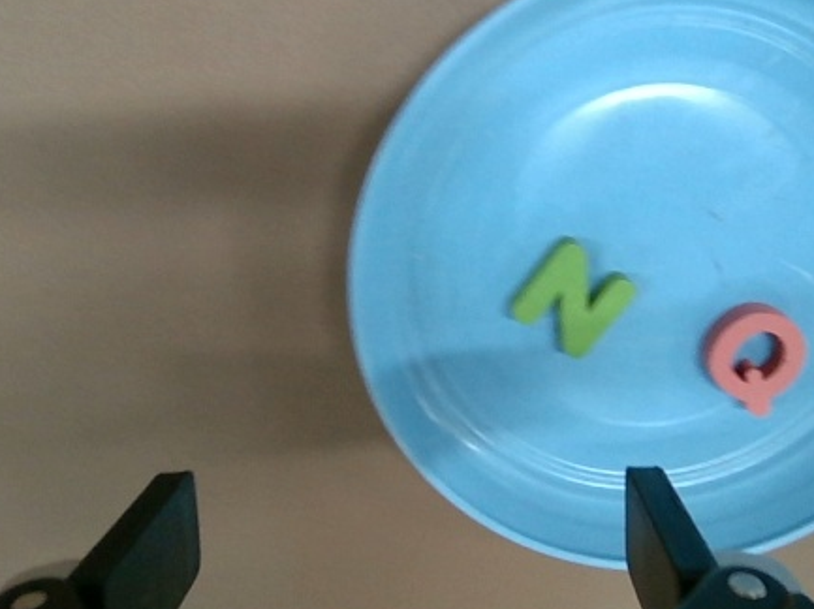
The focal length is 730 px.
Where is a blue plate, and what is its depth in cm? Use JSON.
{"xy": [732, 117], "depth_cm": 22.5}
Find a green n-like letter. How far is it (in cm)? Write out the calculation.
Location: (557, 282)
Edge pixels: (535, 272), (608, 324)
Apparent size = sqrt((608 - 535)^2 + (324 - 272)^2) = 90 px
Actual size: about 3.0 cm
Depth = focal length * actual size / apparent size = 730 * 3.0 / 90 = 24.3 cm
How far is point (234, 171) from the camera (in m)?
0.23
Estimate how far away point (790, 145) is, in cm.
22.8
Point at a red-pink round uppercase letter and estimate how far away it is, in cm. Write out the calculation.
Location: (745, 380)
Edge pixels: (723, 390), (785, 316)
Apparent size = sqrt((785 - 723)^2 + (390 - 316)^2) = 97 px
Actual size: about 3.2 cm
Depth = focal length * actual size / apparent size = 730 * 3.2 / 97 = 24.1 cm
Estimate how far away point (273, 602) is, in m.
0.27
